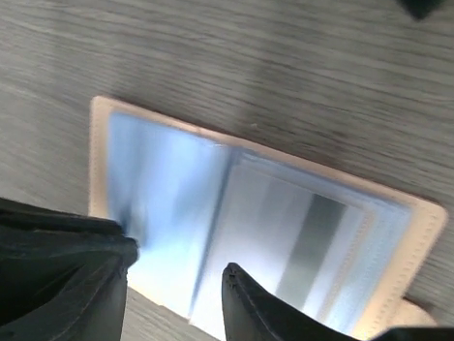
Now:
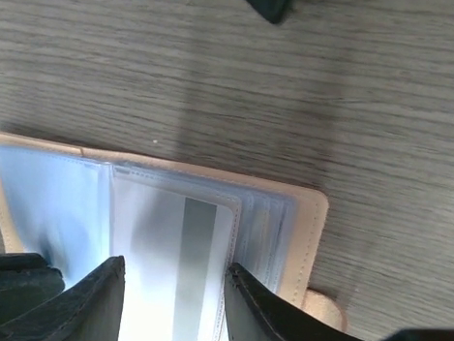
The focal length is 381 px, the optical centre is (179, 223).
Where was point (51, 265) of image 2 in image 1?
[126, 234]
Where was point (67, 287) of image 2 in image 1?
[141, 258]
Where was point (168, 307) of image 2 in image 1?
hidden
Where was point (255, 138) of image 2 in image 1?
[358, 131]
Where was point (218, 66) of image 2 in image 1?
[333, 58]
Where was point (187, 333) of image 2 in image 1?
hidden
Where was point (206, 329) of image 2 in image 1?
hidden
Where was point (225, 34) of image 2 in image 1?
[346, 28]
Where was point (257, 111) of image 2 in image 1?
[366, 106]
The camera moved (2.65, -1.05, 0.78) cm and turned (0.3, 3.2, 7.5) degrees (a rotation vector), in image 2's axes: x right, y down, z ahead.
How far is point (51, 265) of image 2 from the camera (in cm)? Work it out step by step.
Match in image 1: (126, 234)
Lens distortion: small
Without the rotation = (126, 234) rotated by (-0.3, -3.2, -7.5) degrees = (106, 244)
Parallax in x = 106 − 51 = 55 px
Pixels from centre = 106 − 179 = -73 px
Depth = (focal length × move right − pixels from centre × move ahead) ÷ parallax = (381 × 2.65 − (-73) × 0.78) ÷ 55 = (1009.65 − (-56.94)) ÷ 55 = 1066.59 ÷ 55 = 19.4 cm
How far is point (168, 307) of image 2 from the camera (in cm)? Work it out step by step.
Match in image 1: hidden, so can't triangulate
Depth ≈ 17.3 cm
